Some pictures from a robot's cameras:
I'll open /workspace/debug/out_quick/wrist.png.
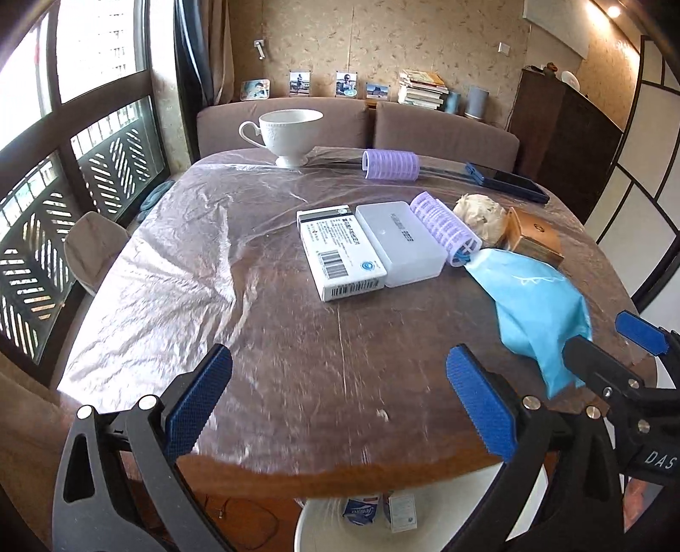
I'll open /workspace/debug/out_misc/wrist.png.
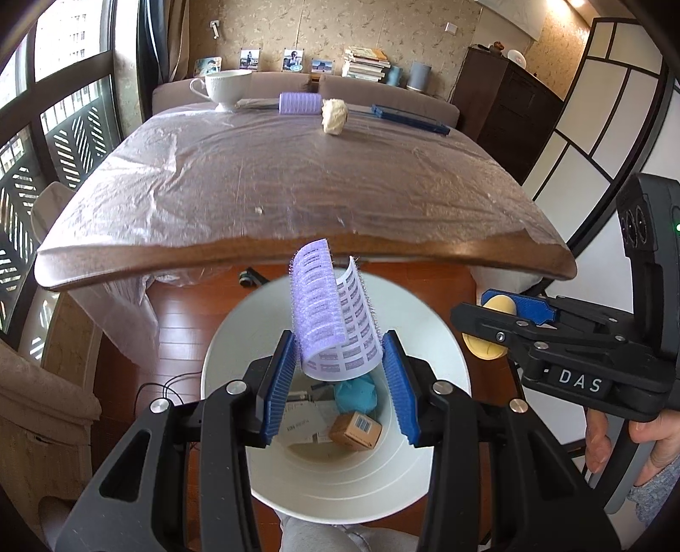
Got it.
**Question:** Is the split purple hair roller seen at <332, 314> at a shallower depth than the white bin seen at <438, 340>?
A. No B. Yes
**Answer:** B

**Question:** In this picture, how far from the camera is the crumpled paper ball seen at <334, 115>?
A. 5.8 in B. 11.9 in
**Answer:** B

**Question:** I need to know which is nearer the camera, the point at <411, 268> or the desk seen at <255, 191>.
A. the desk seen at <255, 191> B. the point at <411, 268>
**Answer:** A

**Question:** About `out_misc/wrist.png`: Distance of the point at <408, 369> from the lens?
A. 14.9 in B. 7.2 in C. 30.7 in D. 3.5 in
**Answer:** D

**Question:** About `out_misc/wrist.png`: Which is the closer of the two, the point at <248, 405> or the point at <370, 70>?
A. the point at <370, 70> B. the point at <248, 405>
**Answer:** B

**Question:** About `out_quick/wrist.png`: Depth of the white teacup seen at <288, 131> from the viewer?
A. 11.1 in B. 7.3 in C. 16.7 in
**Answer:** A

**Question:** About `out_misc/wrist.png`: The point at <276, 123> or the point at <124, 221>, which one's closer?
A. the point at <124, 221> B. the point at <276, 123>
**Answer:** A

